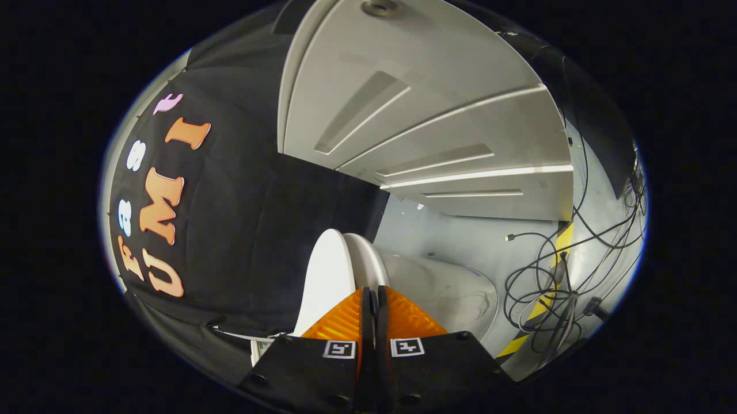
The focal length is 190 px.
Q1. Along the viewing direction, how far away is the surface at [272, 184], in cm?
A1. Close to 82.0 cm.

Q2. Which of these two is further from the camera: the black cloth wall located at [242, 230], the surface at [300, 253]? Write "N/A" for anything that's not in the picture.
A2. It's the surface at [300, 253].

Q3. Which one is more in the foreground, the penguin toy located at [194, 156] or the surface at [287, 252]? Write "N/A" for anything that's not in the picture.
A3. N/A

